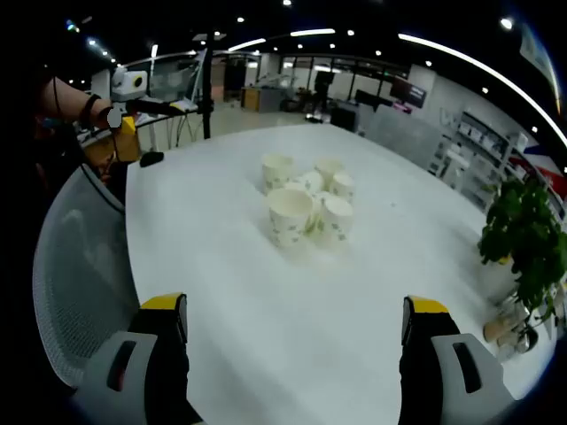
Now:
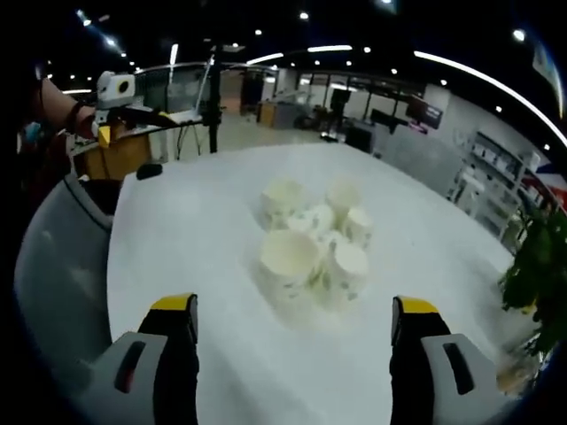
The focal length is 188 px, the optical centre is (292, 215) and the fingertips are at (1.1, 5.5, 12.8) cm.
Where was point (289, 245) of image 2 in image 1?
[290, 198]
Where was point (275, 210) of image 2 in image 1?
[274, 177]
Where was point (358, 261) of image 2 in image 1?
[343, 208]
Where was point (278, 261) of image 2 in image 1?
[283, 208]
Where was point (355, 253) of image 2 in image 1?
[342, 203]
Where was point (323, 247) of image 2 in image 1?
[316, 201]
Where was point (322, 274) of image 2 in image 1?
[316, 223]
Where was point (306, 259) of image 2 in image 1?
[304, 207]
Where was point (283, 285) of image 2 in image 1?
[288, 226]
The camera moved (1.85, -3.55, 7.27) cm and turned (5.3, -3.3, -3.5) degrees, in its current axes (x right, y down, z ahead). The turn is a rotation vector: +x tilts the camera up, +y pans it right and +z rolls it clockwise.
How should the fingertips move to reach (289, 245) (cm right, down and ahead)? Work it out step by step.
Same point in image 1: (290, 198)
Lens distortion: small
Without the rotation = (290, 198) rotated by (-5.3, 3.3, 3.5) degrees = (301, 216)
Parallax in y = 216 - 245 = -29 px
Pixels from centre = 216 - 215 = 1 px
Depth = (focal length * move down - pixels from centre * move ahead) / parallax = (188 * (-3.55) - 1 * 7.27) / (-29) = (-667.4 - 7.27) / (-29) = -674.67 / (-29) = 23.3 cm
Right of the camera = (x - centre x) * depth / focal length = (289 - 292) * 23.3 / 188 = -0.4 cm
Down from the camera = (y - centre y) * depth / focal length = (245 - 215) * 23.3 / 188 = 3.7 cm
Offset = (right, down, depth) - fingertips = (-0.4, 3.7, 23.3) - (1.1, 5.5, 12.8) = (-1.5, -1.8, 10.5) cm
Between the fingers? no
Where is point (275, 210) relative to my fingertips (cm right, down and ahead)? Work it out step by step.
Same point in image 1: (274, 177)
Lens distortion: small
Without the rotation = (274, 177) rotated by (-5.3, 3.3, 3.5) degrees = (287, 194)
Parallax in y = 194 - 210 = -16 px
Pixels from centre = 194 - 215 = -21 px
Depth = (focal length * move down - pixels from centre * move ahead) / parallax = (188 * (-3.55) - (-21) * 7.27) / (-16) = (-667.4 - (-152.67)) / (-16) = -514.73 / (-16) = 32.2 cm
Right of the camera = (x - centre x) * depth / focal length = (275 - 292) * 32.2 / 188 = -2.9 cm
Down from the camera = (y - centre y) * depth / focal length = (210 - 215) * 32.2 / 188 = -0.9 cm
Offset = (right, down, depth) - fingertips = (-2.9, -0.9, 32.2) - (1.1, 5.5, 12.8) = (-4.0, -6.4, 19.4) cm
Between the fingers? no
